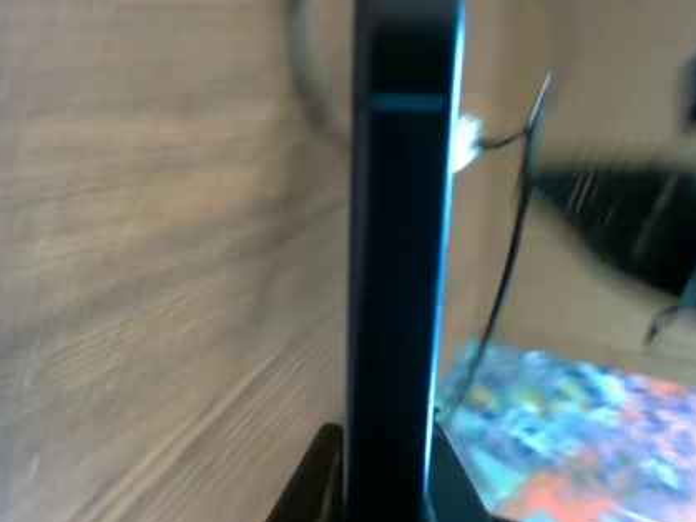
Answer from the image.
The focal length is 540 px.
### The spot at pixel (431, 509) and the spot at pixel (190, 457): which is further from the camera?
The spot at pixel (190, 457).

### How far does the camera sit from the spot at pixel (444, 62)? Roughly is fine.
5 cm.

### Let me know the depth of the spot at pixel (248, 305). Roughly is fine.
33 cm.

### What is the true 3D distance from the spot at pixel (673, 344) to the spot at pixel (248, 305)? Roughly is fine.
80 cm.

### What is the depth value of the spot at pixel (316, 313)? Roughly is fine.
42 cm.

